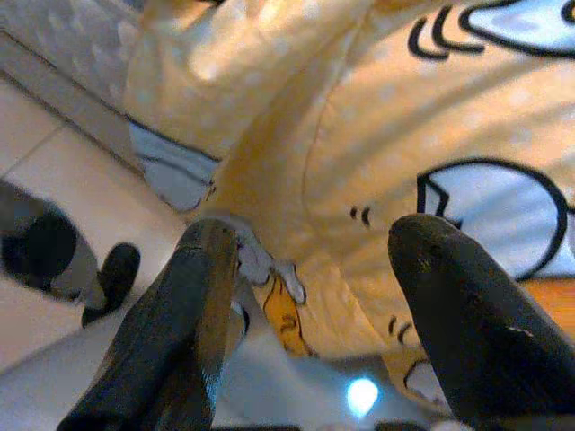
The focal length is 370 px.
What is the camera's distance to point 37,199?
1.277 ft

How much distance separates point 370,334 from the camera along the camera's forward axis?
423 millimetres

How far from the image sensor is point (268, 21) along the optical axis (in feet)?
0.775

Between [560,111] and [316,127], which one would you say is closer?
[560,111]

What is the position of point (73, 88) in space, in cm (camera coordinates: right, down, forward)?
(-36.1, -22.8, 62.9)

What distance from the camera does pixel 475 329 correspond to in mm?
67

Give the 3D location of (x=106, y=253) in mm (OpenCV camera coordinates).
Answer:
(-356, 71, 741)

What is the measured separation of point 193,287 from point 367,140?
233mm

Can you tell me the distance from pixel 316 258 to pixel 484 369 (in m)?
0.383

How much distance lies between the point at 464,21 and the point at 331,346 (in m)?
0.411

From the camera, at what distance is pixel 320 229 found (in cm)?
38.8

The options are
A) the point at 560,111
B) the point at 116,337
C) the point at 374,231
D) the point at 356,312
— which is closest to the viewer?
the point at 116,337

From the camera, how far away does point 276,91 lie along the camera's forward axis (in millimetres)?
281

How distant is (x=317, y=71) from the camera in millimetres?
263

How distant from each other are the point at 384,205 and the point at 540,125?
0.120m

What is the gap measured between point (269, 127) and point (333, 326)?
28.7cm

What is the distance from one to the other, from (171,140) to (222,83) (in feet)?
0.299

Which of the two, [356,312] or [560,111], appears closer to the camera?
[560,111]

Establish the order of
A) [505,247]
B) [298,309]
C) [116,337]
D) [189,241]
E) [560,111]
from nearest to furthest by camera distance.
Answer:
[116,337] → [189,241] → [560,111] → [505,247] → [298,309]

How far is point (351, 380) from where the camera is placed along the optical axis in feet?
2.317

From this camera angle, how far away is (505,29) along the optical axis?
8.78 inches

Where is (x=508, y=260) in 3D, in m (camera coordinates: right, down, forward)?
(0.169, 0.031, 0.267)
